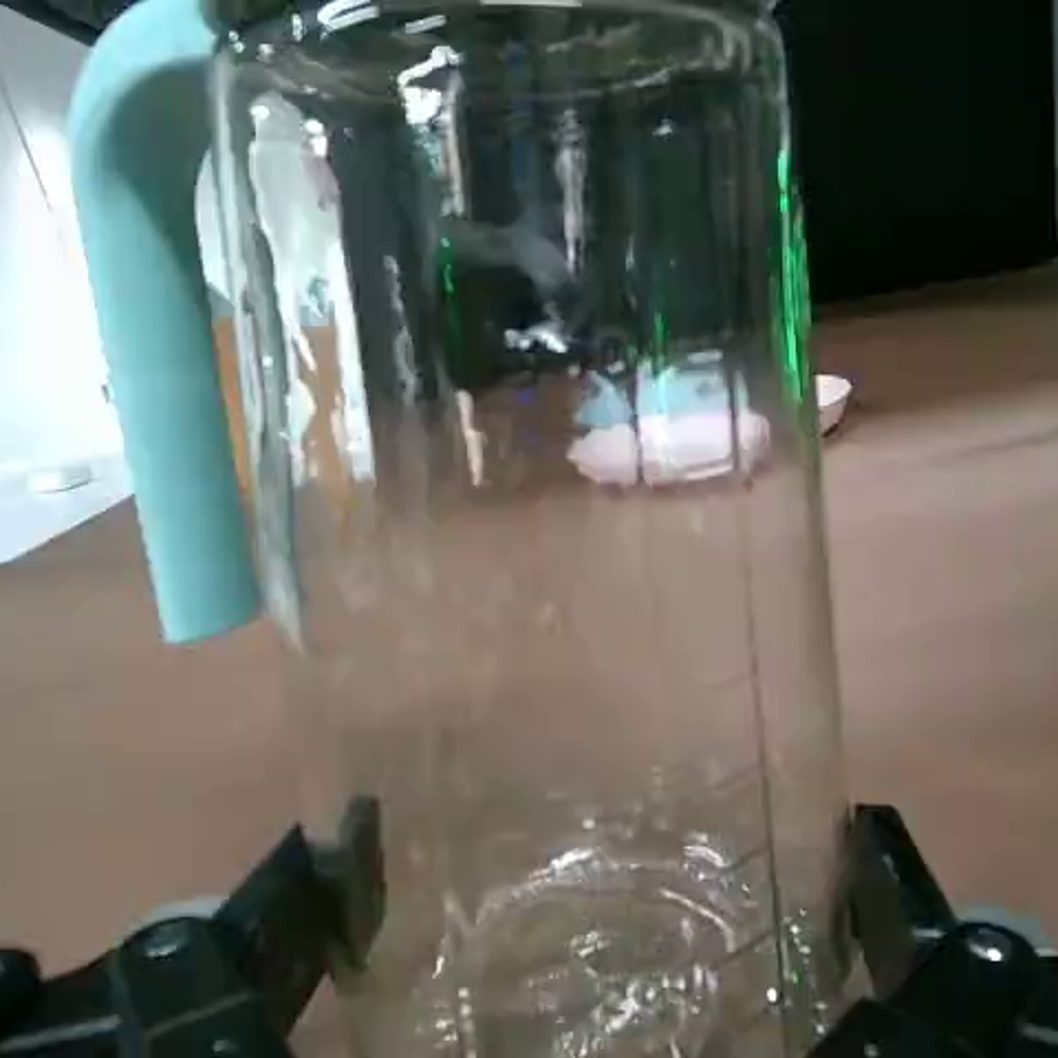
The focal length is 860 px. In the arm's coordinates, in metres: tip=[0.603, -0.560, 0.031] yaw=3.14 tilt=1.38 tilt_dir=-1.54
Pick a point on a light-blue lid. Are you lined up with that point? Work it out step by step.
Light-blue lid: at (159, 375)
Where the gripper would land, going straight down: (643, 951)
Error right in the image ≈ -0.069 m
Error up in the image ≈ 0.026 m
Image right, in the arm's axes = (cos(yaw), sin(yaw)) = (cos(3.14), sin(3.14)) = (-1.000, 0.002)
Image up, in the arm's axes = (-sin(yaw), cos(yaw)) = (-0.002, -1.000)
Move = error right · image right + error up · image up = -0.069 · (-1.000, 0.002) + 0.026 · (-0.002, -1.000) = (0.069, -0.026) m
New position = tip + move = (0.603, -0.560) + (0.069, -0.026) = (0.672, -0.586) m
Length of the move = √(0.069² + (-0.026)²) = 0.074 m
Lined up (within 0.02 m)? 0.074 ≥ 0.02, so no
